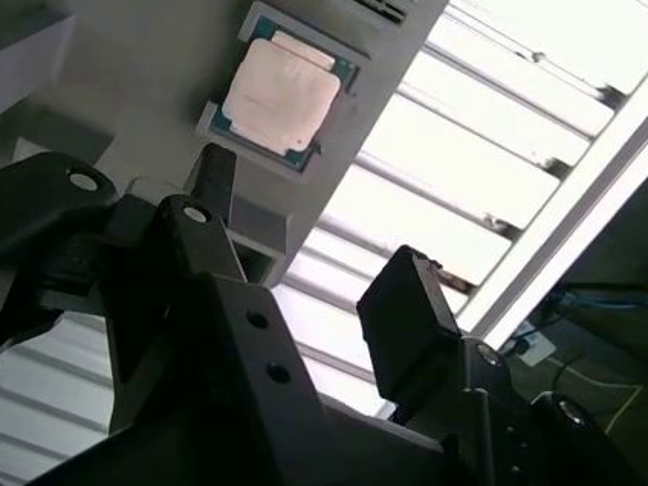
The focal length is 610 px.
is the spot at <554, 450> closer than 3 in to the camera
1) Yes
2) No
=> 2
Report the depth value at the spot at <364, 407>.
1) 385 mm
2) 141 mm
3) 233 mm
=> 1
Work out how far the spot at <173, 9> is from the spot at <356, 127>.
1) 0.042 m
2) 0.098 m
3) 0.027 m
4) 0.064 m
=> 2
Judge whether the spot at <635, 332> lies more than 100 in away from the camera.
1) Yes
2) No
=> 2
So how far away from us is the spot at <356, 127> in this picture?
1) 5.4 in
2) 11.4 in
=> 2
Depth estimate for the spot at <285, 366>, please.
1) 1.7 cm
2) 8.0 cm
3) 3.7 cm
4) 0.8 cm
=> 2
